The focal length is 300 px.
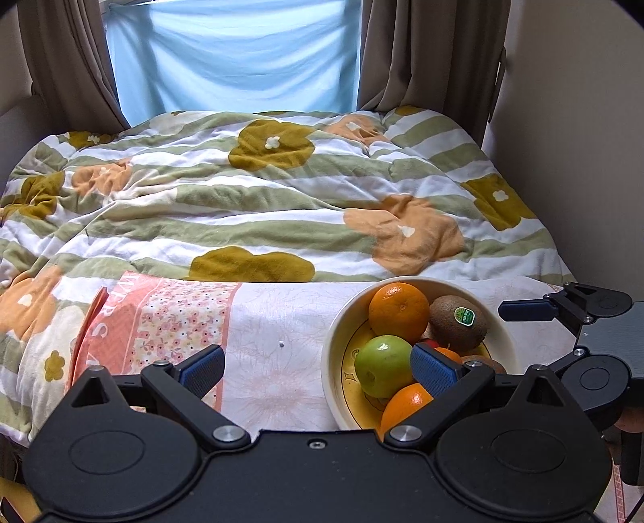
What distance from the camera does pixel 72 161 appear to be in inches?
30.33

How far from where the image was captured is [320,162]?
745 millimetres

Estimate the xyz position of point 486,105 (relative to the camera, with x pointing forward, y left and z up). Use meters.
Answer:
(1.002, -0.745, 0.769)

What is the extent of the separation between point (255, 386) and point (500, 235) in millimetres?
697

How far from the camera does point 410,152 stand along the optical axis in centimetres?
89.9

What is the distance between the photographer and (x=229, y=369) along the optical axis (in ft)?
0.89

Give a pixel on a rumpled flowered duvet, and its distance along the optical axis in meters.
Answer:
[282,209], 0.693 meters

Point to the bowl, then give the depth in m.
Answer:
(334,346), 0.262 m

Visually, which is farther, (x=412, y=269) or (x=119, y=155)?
(x=119, y=155)

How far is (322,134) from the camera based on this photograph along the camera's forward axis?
2.633 ft

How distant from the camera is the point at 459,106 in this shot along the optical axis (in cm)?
105.4

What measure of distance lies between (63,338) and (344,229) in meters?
0.66

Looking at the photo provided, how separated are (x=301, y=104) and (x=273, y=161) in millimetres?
653

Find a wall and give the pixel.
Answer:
[572,141]

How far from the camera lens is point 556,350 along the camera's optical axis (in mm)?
284

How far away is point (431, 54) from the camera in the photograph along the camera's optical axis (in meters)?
0.81

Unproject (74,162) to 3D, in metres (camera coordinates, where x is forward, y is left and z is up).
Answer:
(0.771, 0.895, 0.433)

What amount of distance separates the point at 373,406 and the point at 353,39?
138.1cm

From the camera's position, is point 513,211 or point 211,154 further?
point 211,154

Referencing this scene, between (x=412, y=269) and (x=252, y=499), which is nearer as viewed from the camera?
(x=252, y=499)
